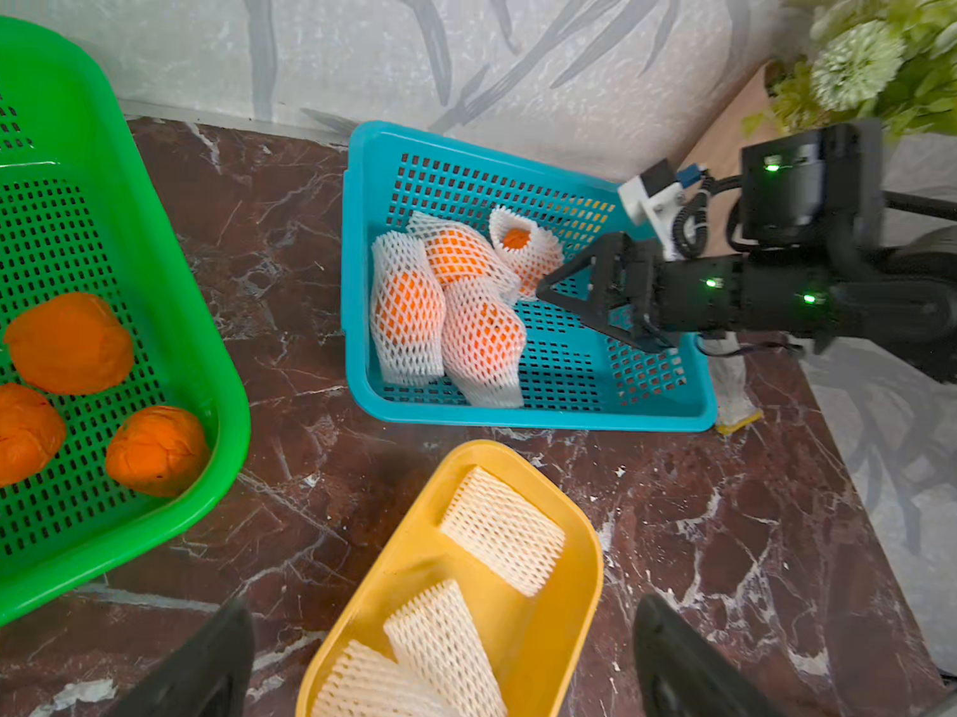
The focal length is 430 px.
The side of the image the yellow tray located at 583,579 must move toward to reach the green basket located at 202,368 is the left.
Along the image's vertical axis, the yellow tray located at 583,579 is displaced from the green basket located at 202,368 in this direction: down.
